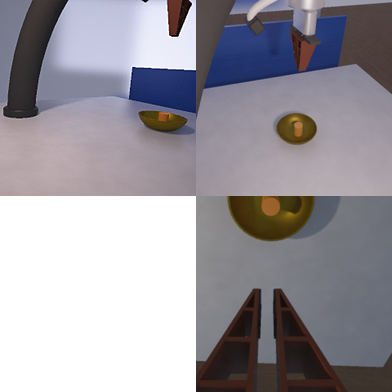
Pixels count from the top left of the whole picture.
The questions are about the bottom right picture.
By how much, and which way, is the cylinder off to the side of the gripper? (in cm) Answer in JSON. Use signs: + is right.

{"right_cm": 0.5}

Advance the TCP 24cm along its approach direction: would it remain short of the cylinder? Answer in JSON.

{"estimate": false}

